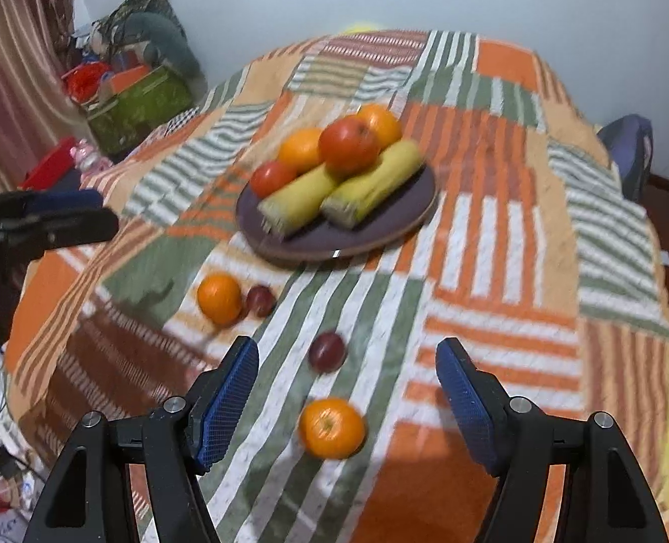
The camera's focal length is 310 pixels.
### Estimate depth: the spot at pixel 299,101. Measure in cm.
Roughly 43.4 cm from the viewpoint.

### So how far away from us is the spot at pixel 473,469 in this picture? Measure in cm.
12.9 cm or so.

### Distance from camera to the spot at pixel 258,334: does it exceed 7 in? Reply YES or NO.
YES.

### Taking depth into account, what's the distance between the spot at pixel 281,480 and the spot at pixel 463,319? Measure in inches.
roughly 6.0 in

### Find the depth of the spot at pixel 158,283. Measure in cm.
Close to 26.5 cm.

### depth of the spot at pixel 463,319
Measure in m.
Somewhere near 0.194 m.

